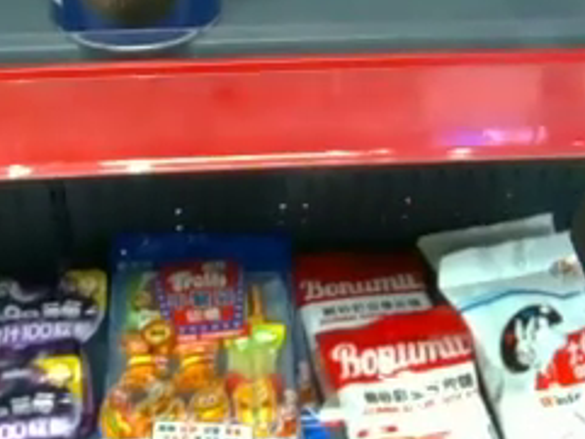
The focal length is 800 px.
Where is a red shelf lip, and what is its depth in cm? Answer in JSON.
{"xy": [168, 115], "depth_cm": 29.0}
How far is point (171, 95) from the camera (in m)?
0.288
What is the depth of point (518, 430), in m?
0.616
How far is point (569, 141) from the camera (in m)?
0.302
